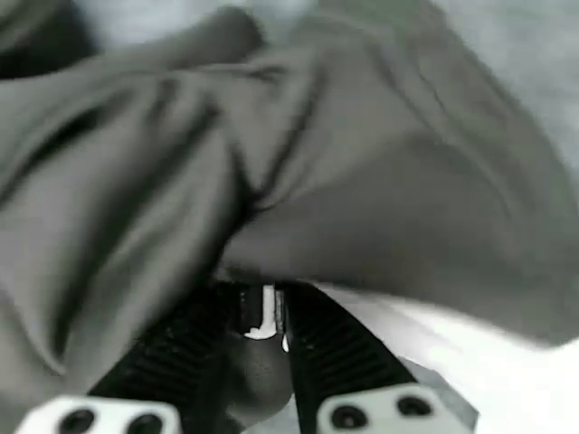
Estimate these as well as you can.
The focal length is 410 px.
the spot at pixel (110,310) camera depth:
4 in
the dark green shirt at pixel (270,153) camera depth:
4 in
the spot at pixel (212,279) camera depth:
5 in
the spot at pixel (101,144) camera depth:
4 in
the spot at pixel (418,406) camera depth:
3 in
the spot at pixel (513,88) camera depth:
4 in
